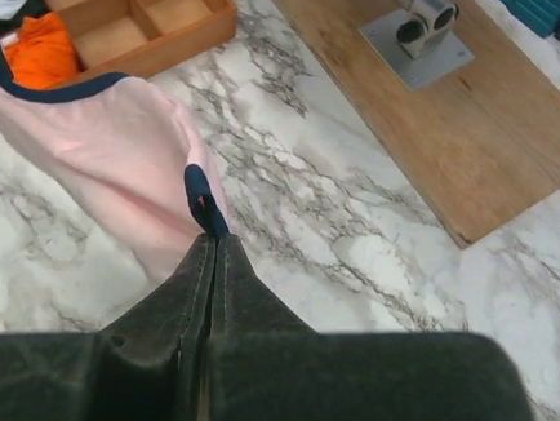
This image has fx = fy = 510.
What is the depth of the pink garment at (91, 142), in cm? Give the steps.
True size ≈ 5.1 cm
Endpoints: (56, 179), (148, 82)
Size in the image = √((148 − 56)² + (179 − 82)²) = 134 px
Depth = focal length × true size / size in the image = 510 × 5.1 / 134 = 19.4 cm
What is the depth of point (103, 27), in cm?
58.3
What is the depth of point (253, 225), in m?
0.499
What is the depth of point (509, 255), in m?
0.503
